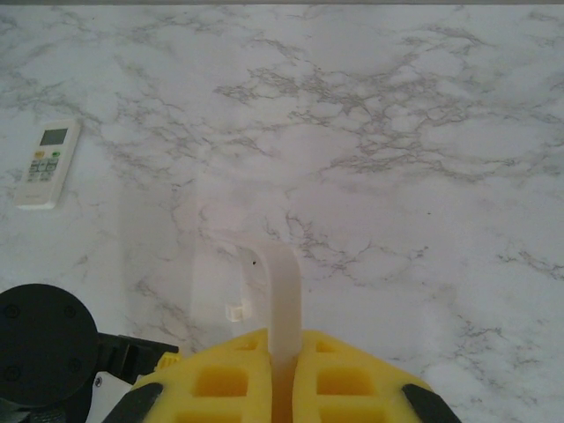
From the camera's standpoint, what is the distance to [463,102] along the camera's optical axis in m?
0.40

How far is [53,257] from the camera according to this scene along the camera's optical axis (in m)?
0.41

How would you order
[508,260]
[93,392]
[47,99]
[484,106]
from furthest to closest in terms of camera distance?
[47,99], [484,106], [508,260], [93,392]

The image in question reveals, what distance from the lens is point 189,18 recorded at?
542 mm

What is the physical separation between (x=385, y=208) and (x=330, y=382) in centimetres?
31.2

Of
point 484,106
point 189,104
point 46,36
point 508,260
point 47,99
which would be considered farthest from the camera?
point 46,36

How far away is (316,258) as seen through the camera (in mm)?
356

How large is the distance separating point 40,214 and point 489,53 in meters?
0.60

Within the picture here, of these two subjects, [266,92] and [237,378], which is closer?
[237,378]

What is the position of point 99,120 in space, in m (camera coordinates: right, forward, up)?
(-0.259, 0.489, 0.134)

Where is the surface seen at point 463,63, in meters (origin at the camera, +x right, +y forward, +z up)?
(0.220, 0.418, 0.183)

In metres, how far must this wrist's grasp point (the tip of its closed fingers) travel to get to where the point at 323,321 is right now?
0.25

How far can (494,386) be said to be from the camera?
0.29 m

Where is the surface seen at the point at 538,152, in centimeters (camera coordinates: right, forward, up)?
(26.8, 35.9, 6.4)

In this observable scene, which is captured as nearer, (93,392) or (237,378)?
(237,378)

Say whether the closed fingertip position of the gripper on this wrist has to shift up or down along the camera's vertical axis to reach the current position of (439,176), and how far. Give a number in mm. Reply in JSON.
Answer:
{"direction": "up", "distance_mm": 76}

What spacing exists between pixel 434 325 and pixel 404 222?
4.03 inches

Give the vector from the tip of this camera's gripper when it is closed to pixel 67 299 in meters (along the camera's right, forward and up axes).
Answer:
(-0.114, 0.088, -0.009)

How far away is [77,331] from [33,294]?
0.03 meters

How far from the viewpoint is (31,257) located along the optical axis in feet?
1.37

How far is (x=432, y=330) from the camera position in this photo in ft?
1.02

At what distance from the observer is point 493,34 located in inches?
16.82

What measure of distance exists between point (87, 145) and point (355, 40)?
392 mm

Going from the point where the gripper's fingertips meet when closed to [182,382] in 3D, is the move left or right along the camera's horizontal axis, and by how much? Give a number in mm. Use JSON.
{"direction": "left", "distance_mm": 19}

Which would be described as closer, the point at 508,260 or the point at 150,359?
the point at 150,359

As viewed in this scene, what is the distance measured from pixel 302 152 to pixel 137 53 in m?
0.33

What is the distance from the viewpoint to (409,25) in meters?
0.46
